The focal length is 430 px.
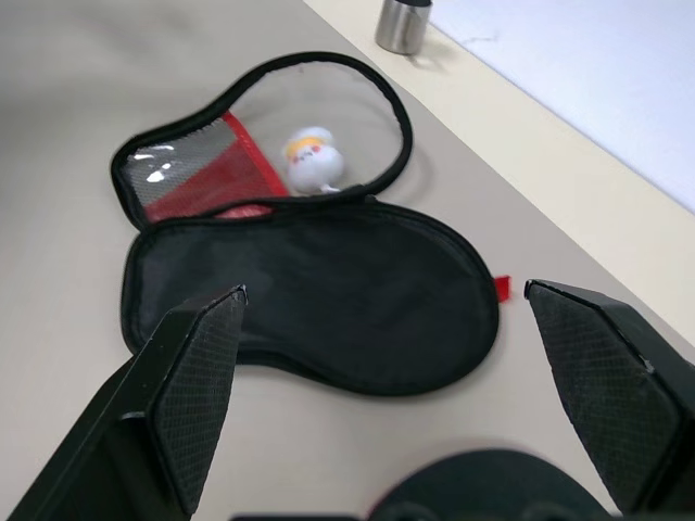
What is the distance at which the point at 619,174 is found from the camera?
54.3cm

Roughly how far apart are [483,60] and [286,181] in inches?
19.28

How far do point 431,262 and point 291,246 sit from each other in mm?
107

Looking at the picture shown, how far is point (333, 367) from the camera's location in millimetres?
265

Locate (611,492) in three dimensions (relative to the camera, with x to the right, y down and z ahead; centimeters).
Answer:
(4.6, 3.9, 7.3)

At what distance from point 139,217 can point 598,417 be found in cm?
31.2

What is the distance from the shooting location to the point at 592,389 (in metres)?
0.078

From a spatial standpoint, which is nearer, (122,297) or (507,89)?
(122,297)

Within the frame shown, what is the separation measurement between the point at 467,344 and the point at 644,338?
226 mm

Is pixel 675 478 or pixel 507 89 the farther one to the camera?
pixel 507 89

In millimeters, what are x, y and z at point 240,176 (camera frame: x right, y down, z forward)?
(-82, -69, 346)

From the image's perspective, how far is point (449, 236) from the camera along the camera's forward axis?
34.0cm

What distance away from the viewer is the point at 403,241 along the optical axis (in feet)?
1.098

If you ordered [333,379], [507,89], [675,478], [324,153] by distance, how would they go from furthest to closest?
[507,89] → [324,153] → [333,379] → [675,478]

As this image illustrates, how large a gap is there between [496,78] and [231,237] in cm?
55.1

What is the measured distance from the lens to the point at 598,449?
2.99 inches

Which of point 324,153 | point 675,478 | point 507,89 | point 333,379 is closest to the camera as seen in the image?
point 675,478

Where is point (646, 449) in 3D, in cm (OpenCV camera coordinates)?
(4.6, 2.8, 6.4)

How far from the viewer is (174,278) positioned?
0.929 ft

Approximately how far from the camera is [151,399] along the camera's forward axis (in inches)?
2.37

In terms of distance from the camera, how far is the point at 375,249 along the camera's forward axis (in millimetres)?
328

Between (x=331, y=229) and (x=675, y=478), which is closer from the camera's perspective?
(x=675, y=478)
